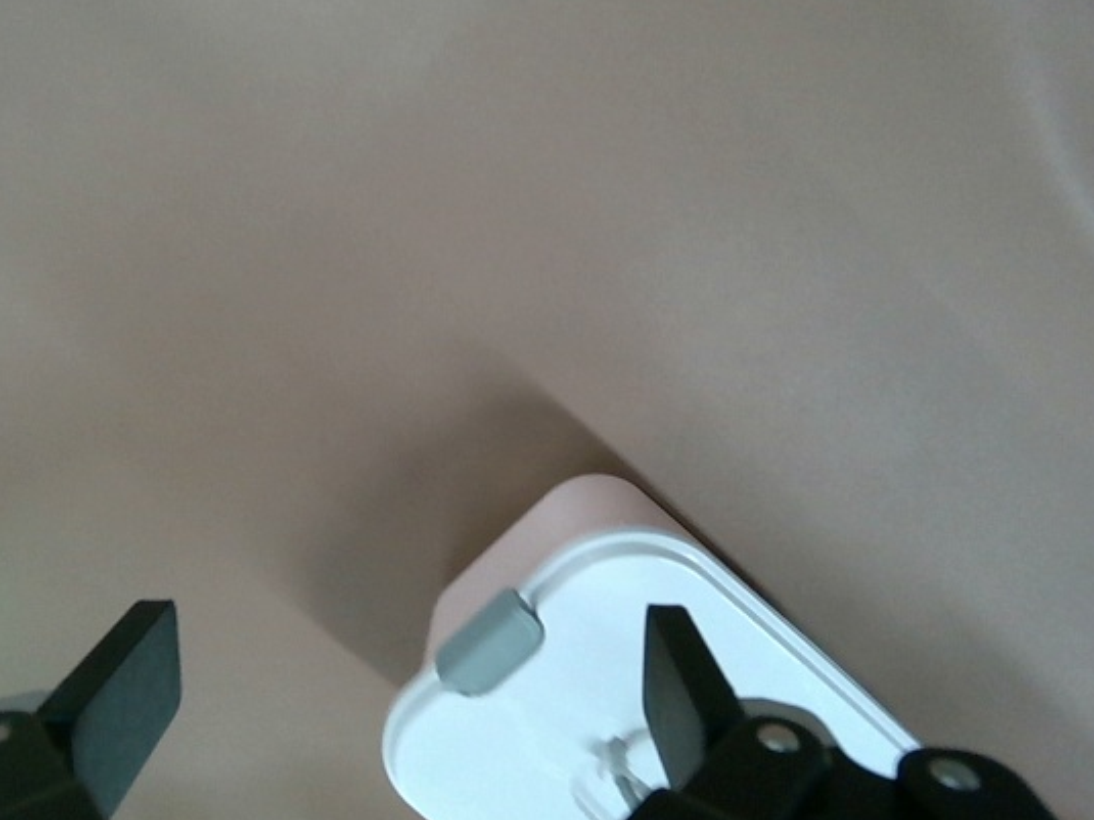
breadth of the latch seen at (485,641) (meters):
0.037
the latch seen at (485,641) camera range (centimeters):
43.2
